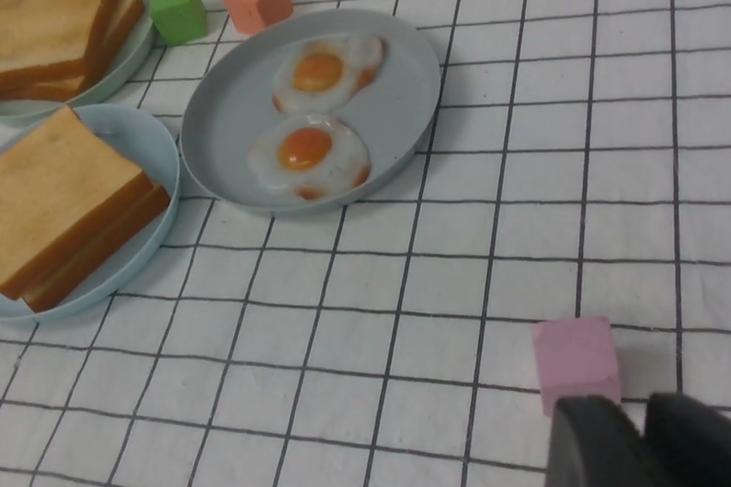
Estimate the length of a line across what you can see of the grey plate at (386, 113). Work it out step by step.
Physical size ≈ 18.5 cm
Edges: (180, 137), (439, 87)
Size in the image = √((439 − 180)² + (137 − 87)²) = 264 px
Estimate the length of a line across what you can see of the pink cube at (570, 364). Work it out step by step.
Physical size ≈ 3.5 cm
Edges: (538, 369), (616, 357)
Size in the image = √((616 − 538)² + (369 − 357)²) = 79 px
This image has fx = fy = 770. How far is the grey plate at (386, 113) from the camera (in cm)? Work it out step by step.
Depth = focal length × physical size ÷ size in the image = 770 × 18.5 ÷ 264 = 54.0 cm
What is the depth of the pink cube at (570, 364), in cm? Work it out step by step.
Depth = focal length × physical size ÷ size in the image = 770 × 3.5 ÷ 79 = 34.1 cm
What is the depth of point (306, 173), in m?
0.515
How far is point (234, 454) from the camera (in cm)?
42.3
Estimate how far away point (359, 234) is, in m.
0.482
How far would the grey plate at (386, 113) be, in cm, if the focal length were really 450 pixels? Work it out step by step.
Depth = focal length × physical size ÷ size in the image = 450 × 18.5 ÷ 264 = 31.5 cm
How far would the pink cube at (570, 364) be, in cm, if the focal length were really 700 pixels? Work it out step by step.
Depth = focal length × physical size ÷ size in the image = 700 × 3.5 ÷ 79 = 31.0 cm
